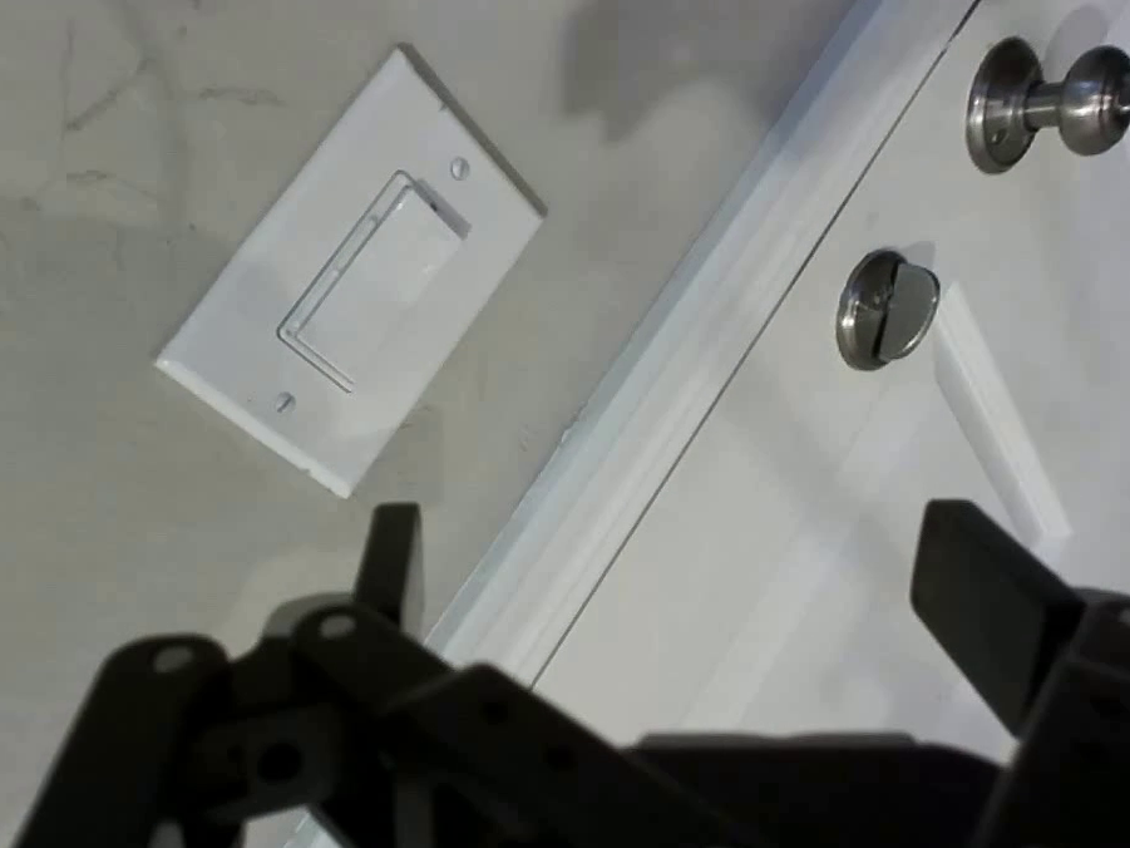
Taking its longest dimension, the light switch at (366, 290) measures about 67 millimeters.
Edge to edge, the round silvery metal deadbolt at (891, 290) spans 46 millimeters.
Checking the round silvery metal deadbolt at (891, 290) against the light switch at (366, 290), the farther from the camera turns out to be the round silvery metal deadbolt.
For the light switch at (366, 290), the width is 32 millimeters.
